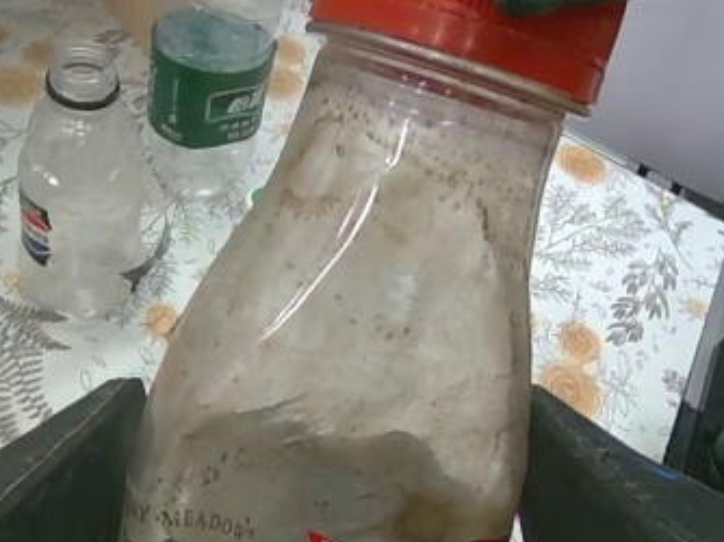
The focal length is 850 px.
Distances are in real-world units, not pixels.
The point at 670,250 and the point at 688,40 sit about 16.3 cm from each other.
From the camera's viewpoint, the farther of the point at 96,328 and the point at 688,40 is the point at 688,40.
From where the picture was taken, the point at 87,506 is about 11.3 cm away.
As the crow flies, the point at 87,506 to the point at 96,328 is 35.2 cm.
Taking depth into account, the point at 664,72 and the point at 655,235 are 13.8 cm apart.
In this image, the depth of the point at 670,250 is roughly 61.4 cm.
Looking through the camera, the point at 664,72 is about 66.9 cm away.
